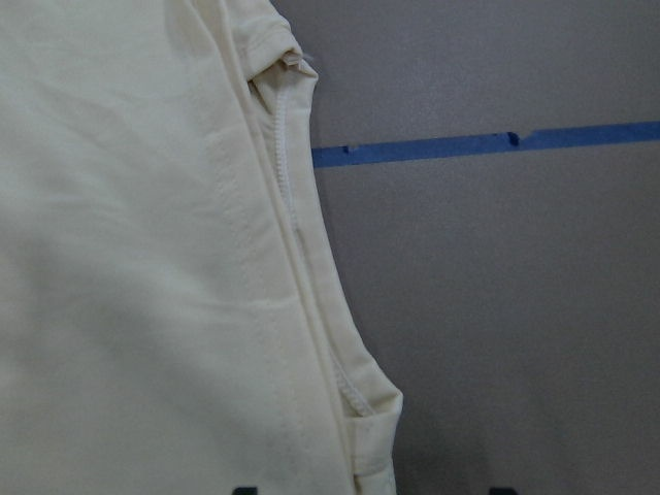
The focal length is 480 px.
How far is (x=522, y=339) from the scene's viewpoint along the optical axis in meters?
0.184

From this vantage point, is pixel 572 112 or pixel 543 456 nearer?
pixel 543 456

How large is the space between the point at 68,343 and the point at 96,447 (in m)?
0.039

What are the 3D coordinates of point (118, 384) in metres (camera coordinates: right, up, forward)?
(-0.077, -0.050, 0.173)

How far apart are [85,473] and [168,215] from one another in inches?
3.87

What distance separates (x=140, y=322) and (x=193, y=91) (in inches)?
4.16

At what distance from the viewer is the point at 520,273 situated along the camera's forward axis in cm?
19.4

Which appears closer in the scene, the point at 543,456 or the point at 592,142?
the point at 543,456

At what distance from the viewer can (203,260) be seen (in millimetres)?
188

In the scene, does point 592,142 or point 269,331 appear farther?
point 592,142

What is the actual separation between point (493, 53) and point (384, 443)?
7.40 inches

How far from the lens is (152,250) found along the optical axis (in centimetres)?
18.9

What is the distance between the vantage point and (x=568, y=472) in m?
0.168

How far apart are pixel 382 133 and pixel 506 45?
3.23 inches

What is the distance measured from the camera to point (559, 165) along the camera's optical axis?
0.211 metres

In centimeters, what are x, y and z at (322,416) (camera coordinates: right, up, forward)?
(-0.3, -5.9, 16.5)

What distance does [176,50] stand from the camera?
22.8cm

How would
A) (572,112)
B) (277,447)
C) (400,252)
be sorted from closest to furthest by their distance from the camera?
(277,447) → (400,252) → (572,112)

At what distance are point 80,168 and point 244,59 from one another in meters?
0.088

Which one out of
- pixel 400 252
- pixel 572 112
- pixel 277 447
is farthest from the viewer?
pixel 572 112

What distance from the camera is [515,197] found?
0.206 m

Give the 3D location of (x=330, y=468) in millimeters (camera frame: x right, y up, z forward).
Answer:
(0, -74, 158)

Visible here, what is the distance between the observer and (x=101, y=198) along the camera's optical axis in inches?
7.81
